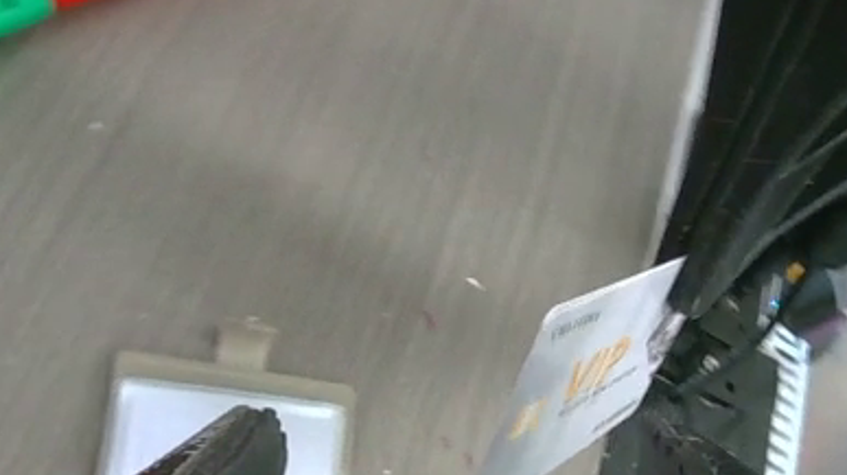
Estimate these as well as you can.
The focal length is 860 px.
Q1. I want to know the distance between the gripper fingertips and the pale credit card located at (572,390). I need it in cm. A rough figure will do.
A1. Around 4 cm, I'd say.

